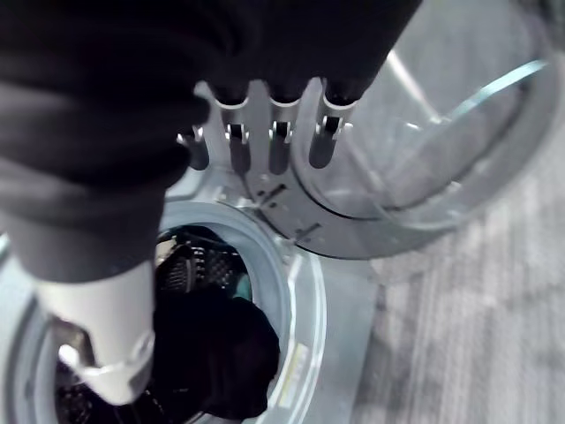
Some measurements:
camera to point x=179, y=74 distance pls
(Unit: cm)

5.6 centimeters

How far is point x=73, y=239 located from point x=138, y=359 in cm?

5.3 centimeters

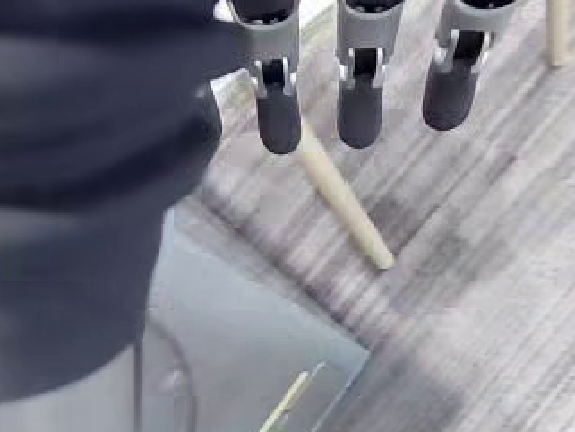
camera to point x=144, y=246 distance pls
(Unit: cm)

6.6 centimeters

How far is point x=441, y=391 located from point x=497, y=81 in cm?

38.2 centimeters

